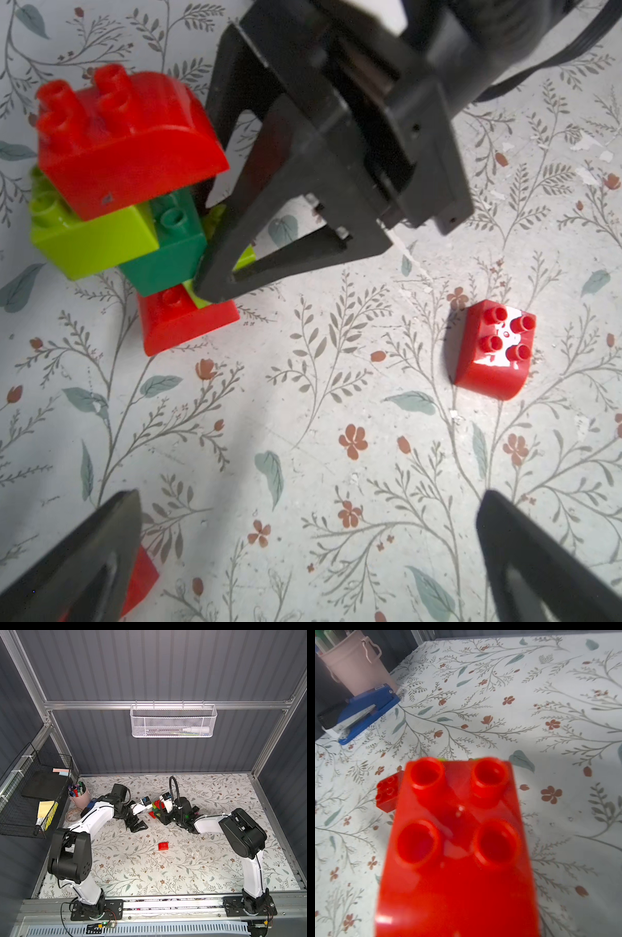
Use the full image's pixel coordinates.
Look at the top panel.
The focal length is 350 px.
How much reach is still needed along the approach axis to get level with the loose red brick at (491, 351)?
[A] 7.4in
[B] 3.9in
[B] 3.9in

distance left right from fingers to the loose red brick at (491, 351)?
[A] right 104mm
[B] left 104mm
[A] right 104mm

